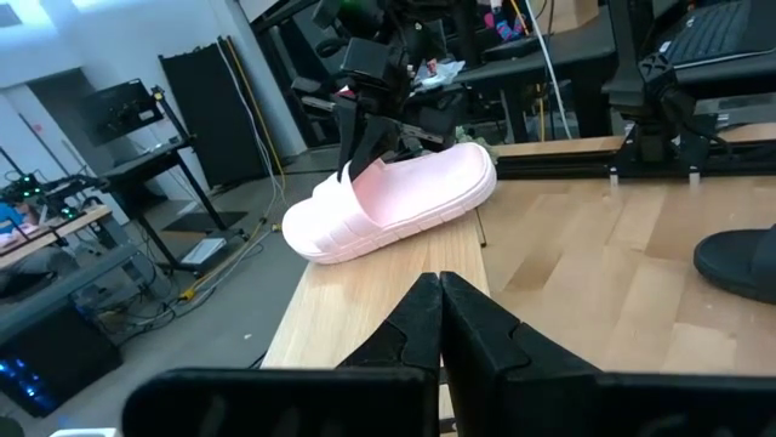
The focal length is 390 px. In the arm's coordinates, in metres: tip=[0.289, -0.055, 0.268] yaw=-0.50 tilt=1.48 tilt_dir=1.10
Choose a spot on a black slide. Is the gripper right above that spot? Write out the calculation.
Black slide: at (734, 260)
Going straight down, the gripper lands: below the image
Error right in the image ≈ 0.285 m
Error up in the image ≈ 0.249 m
Image right, in the arm's axes = (cos(yaw), sin(yaw)) = (cos(-0.50), sin(-0.50)) = (0.878, -0.479)
Image up, in the arm's axes = (-sin(yaw), cos(yaw)) = (0.479, 0.878)
Move = error right × image right + error up × image up = 0.285 × (0.878, -0.479) + 0.249 × (0.479, 0.878) = (0.370, 0.082) m
New position = tip + move = (0.289, -0.055) + (0.370, 0.082) = (0.659, 0.027) m
Distance to move = √(0.370² + 0.082²) = 0.379 m
Lined up (within 0.02 m)? 0.379 ≥ 0.02, so no
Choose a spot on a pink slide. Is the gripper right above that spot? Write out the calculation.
Pink slide: at (408, 194)
Going straight down, the gripper lands: below the image
Error right in the image ≈ -0.019 m
Error up in the image ≈ 0.317 m
Image right, in the arm's axes = (cos(yaw), sin(yaw)) = (cos(-0.50), sin(-0.50)) = (0.878, -0.479)
Image up, in the arm's axes = (-sin(yaw), cos(yaw)) = (0.479, 0.878)
Move = error right × image right + error up × image up = -0.019 × (0.878, -0.479) + 0.317 × (0.479, 0.878) = (0.135, 0.287) m
New position = tip + move = (0.289, -0.055) + (0.135, 0.287) = (0.424, 0.232) m
Distance to move = √(0.135² + 0.287²) = 0.317 m
Lined up (within 0.02 m)? 0.317 ≥ 0.02, so no
